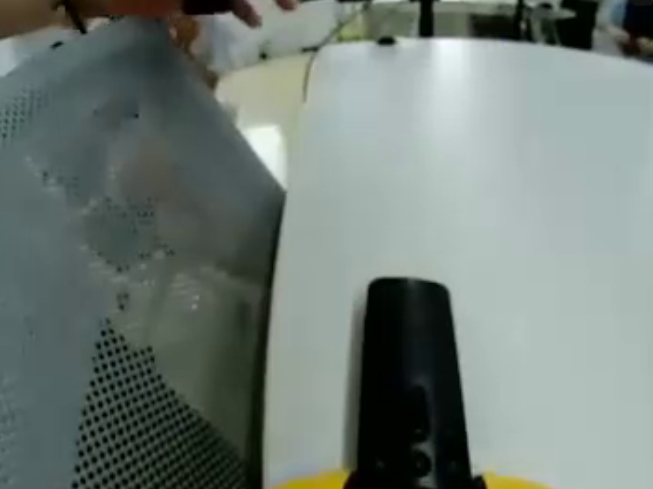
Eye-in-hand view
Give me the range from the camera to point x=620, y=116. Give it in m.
0.339 m

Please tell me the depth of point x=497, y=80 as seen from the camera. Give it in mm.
432 mm

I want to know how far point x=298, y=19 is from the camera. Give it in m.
2.853 m

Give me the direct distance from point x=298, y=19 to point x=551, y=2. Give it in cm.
195.3 cm

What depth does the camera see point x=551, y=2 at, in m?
1.623 m

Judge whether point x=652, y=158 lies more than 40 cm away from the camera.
no

